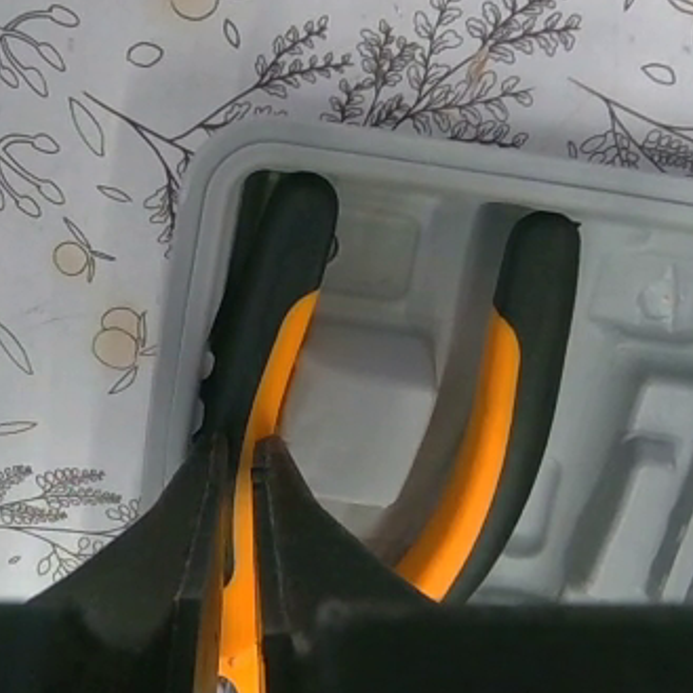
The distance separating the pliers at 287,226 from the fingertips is 42 millimeters.
